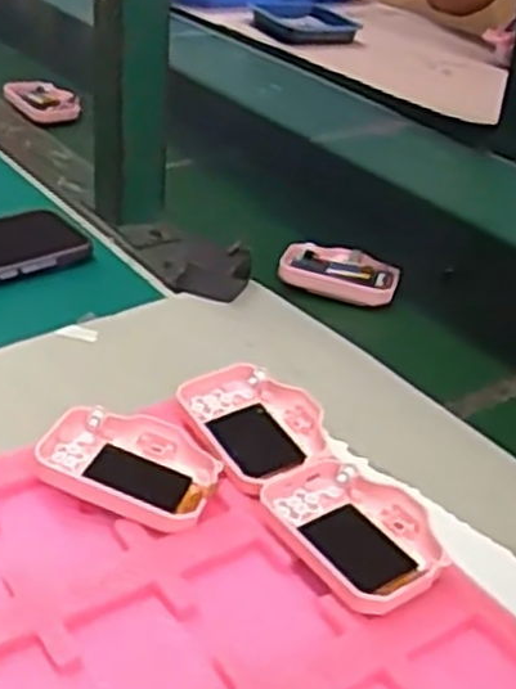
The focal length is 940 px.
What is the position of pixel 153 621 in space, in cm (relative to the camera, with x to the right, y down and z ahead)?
(-4.3, 11.5, 39.2)

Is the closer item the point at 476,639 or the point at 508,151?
the point at 476,639

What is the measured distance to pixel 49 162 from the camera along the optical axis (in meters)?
0.818

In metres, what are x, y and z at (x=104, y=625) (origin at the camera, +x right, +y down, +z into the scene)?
(-0.063, 0.115, 0.386)

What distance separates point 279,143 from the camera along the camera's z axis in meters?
0.990

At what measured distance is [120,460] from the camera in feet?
1.546

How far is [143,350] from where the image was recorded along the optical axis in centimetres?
58.4

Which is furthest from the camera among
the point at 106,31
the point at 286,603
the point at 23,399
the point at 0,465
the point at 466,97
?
the point at 466,97

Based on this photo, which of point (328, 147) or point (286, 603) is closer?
point (286, 603)

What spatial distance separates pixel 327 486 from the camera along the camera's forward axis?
1.483ft

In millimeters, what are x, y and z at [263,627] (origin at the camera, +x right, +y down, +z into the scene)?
(2, 118, 392)

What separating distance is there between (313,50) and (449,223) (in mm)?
520

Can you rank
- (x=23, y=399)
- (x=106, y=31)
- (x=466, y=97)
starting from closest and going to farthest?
(x=23, y=399) < (x=106, y=31) < (x=466, y=97)

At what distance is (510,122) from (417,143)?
0.101 meters

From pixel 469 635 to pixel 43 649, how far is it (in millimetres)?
174

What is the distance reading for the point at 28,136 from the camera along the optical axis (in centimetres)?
86.4

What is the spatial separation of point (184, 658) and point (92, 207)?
456 mm

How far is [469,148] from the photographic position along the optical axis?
100.1cm

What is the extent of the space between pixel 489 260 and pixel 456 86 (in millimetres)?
507

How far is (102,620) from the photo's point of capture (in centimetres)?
38.8

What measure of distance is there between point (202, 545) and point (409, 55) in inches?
39.04

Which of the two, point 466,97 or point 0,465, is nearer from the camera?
point 0,465

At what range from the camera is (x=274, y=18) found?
51.54 inches
